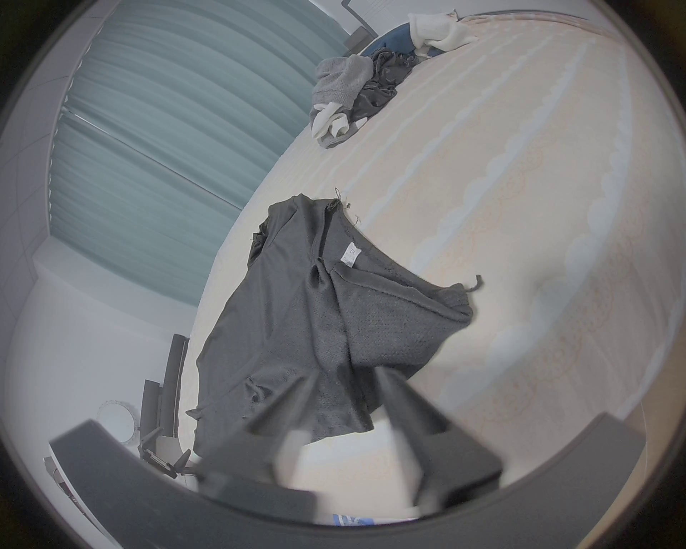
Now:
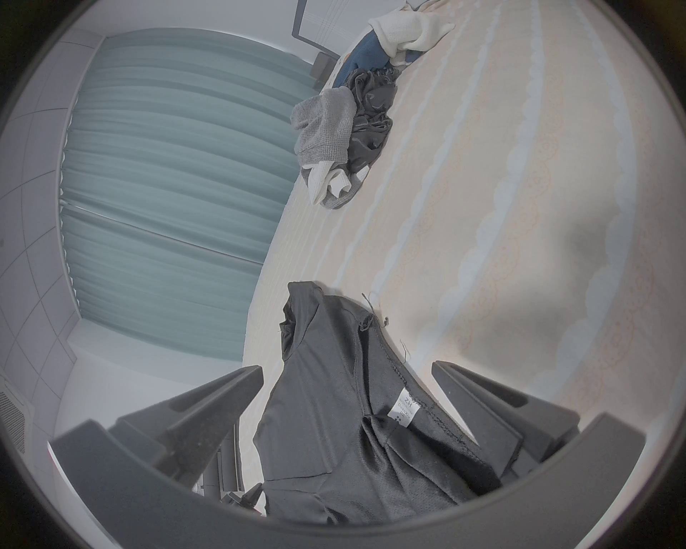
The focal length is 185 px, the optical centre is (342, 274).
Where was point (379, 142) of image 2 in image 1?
[381, 102]
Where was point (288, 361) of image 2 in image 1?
[252, 265]
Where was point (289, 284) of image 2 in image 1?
[270, 207]
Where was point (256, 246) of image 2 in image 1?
[242, 192]
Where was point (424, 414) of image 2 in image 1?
[364, 257]
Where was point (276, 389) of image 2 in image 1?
[232, 297]
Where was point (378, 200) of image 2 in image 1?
[366, 138]
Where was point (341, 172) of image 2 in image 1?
[344, 116]
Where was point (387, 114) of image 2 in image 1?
[395, 87]
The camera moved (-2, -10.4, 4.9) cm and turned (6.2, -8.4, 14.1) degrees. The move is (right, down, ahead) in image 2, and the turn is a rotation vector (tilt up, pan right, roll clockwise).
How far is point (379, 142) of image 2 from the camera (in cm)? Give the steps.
In image 1: (381, 102)
Lens distortion: too large to triangulate
Estimated depth ≈ 24.5 cm
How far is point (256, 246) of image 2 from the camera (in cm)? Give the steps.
In image 1: (242, 192)
Lens distortion: too large to triangulate
Estimated depth ≈ 154.4 cm
